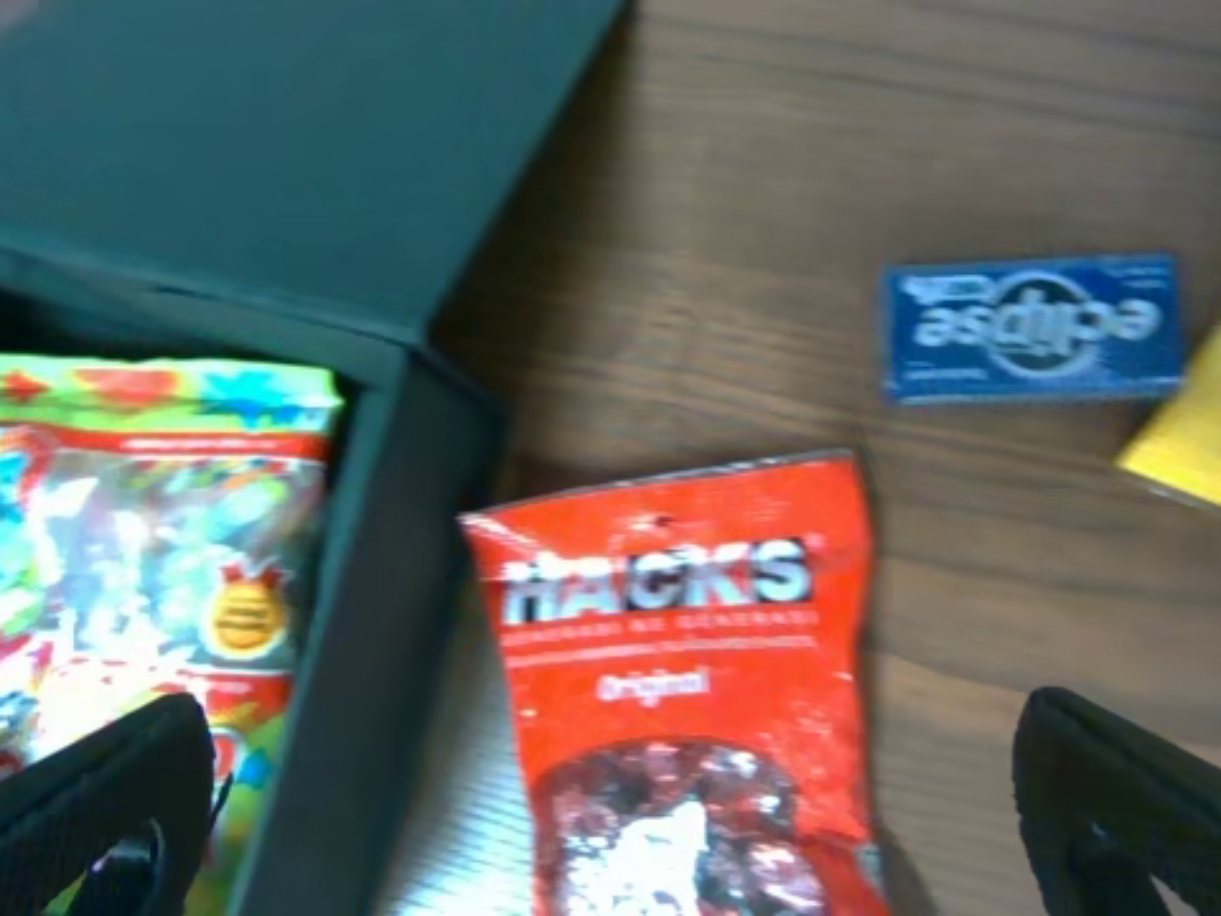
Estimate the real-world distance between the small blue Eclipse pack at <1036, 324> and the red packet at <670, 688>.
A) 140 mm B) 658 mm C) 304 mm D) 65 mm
A
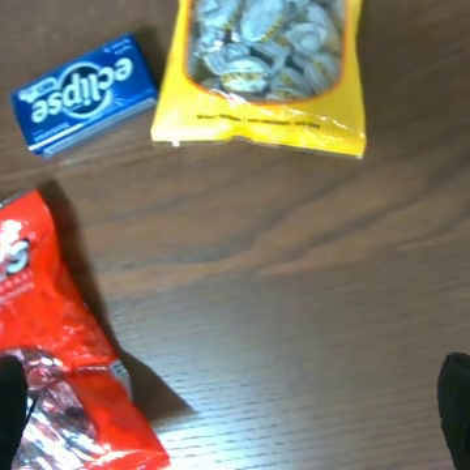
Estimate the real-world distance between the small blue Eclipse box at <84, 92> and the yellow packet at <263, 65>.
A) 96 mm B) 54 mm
A
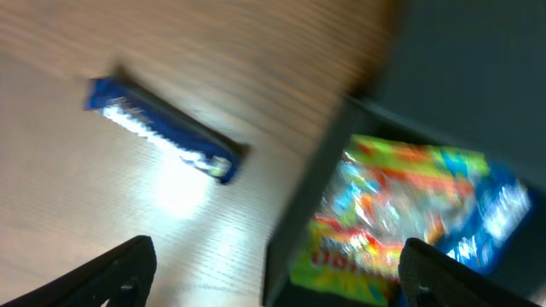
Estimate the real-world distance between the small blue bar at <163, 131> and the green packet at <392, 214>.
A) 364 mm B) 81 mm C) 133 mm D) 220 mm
D
